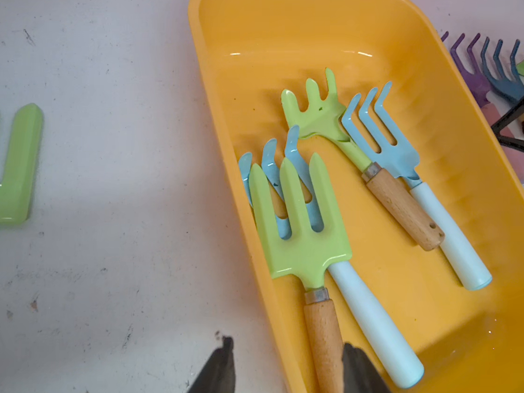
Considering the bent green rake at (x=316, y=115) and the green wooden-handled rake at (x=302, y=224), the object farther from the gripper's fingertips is the bent green rake.
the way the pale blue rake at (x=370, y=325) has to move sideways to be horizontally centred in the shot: left.
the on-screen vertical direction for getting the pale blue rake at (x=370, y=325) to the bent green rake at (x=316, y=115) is up
